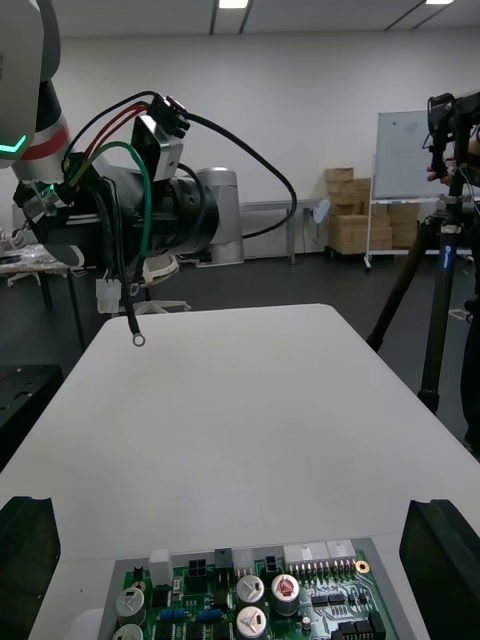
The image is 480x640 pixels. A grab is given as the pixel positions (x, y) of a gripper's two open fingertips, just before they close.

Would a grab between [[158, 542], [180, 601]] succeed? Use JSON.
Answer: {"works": true}

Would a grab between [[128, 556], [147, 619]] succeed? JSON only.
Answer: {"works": false, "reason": "slips"}

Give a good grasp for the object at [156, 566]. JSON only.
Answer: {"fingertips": [[135, 573], [189, 575]]}

